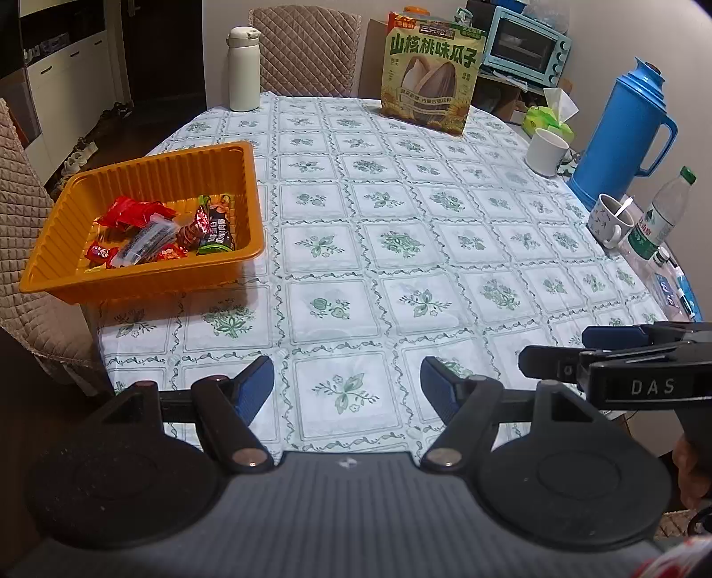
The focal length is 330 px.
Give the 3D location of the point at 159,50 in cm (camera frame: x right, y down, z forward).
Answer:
(-167.1, -206.1, 205.7)

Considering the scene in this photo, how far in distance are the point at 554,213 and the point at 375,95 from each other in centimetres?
97.6

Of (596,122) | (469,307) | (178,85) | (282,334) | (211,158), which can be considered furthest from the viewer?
(178,85)

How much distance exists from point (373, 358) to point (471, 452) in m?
0.237

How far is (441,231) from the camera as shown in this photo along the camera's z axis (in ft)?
1.384

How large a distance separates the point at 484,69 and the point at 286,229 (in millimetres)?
1250

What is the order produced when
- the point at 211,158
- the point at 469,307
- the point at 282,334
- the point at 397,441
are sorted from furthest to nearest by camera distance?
the point at 211,158, the point at 469,307, the point at 282,334, the point at 397,441

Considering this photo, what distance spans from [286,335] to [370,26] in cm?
141.0

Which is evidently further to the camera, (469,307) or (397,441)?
(469,307)

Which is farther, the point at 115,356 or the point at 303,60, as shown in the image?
the point at 303,60

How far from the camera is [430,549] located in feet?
0.120

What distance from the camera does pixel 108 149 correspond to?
73.13 inches

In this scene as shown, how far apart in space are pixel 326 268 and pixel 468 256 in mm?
181

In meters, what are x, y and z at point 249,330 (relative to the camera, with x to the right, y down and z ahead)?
(-0.091, 0.045, 0.297)

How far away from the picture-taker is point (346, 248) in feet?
1.252

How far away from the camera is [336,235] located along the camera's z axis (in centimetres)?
39.3

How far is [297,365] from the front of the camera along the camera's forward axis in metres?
0.282

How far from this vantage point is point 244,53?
1.700ft

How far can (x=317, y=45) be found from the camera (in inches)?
40.91

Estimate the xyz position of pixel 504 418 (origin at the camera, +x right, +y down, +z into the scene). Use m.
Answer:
(0.047, 0.041, 0.085)

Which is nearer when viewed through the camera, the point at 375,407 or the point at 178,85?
the point at 375,407

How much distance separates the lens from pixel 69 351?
21.52 inches

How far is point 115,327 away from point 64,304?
591 millimetres
